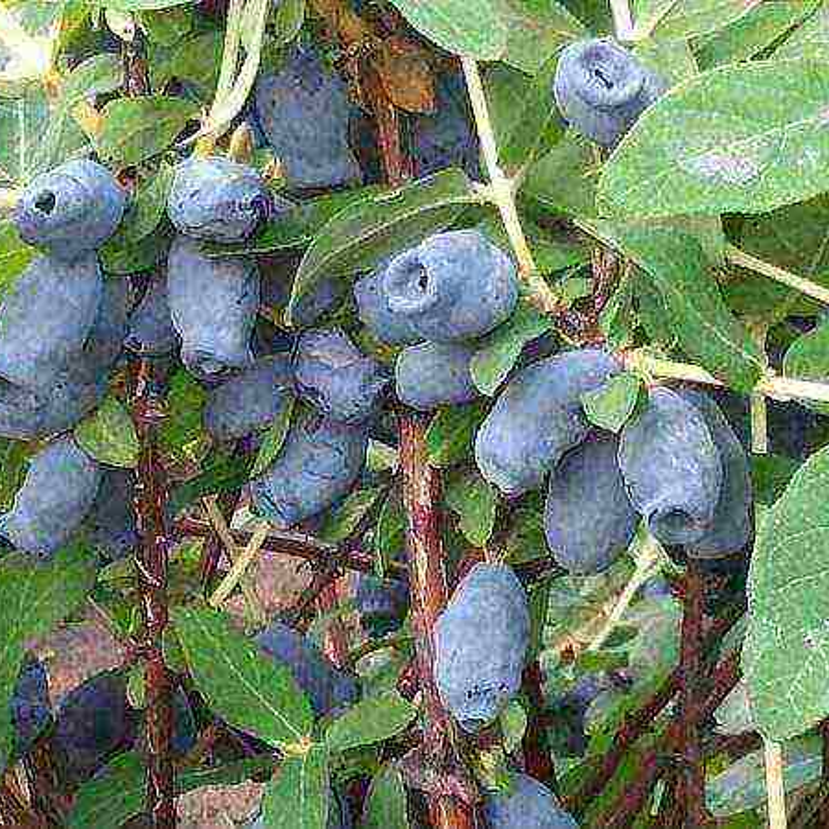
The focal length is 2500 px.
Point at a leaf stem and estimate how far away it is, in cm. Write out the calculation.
Pixel: (505, 190)
Edge pixels: (463, 58), (546, 312)
Apparent size = sqrt((546 - 463)^2 + (312 - 58)^2) = 267 px
Actual size ≈ 3.7 cm
Distance = focal length * actual size / apparent size = 2500 * 3.7 / 267 = 34.6 cm
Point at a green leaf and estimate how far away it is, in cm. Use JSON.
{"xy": [754, 139], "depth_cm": 29.5}
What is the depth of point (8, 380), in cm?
35.5
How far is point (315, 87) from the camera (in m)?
0.367
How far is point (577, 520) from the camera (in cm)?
32.5
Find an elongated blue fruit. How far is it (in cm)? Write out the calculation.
Pixel: (481, 645)
Edge pixels: (467, 730), (496, 564)
Apparent size = sqrt((496 - 467)^2 + (730 - 564)^2) = 169 px
Actual size ≈ 2.3 cm
Distance = focal length * actual size / apparent size = 2500 * 2.3 / 169 = 34.0 cm
